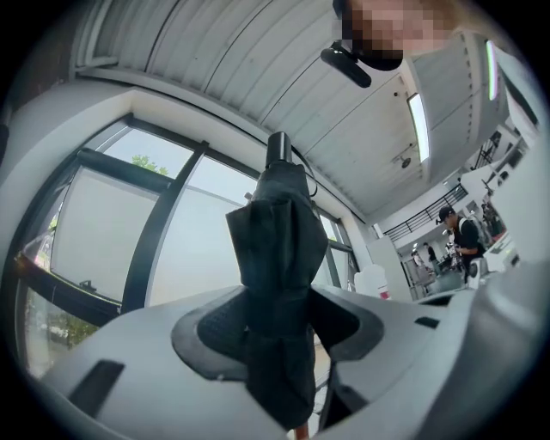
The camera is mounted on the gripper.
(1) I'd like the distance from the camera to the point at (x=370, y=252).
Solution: The depth is 190.4 cm.
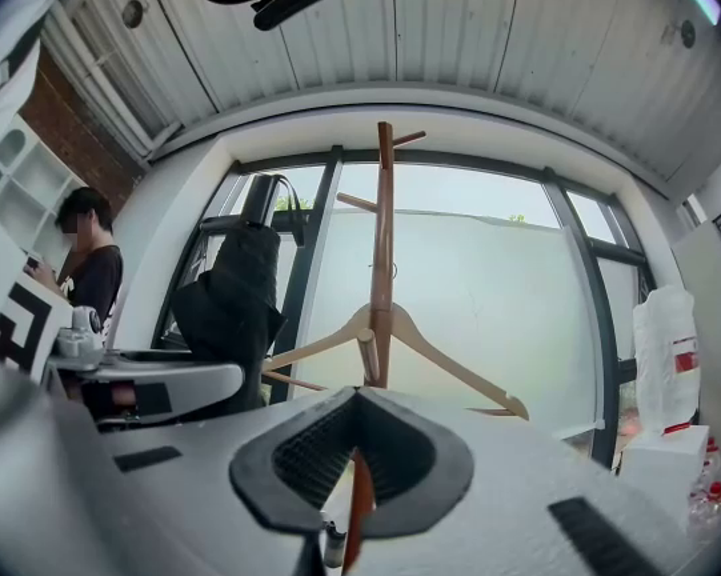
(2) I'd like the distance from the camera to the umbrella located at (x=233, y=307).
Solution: The depth is 13.8 cm.
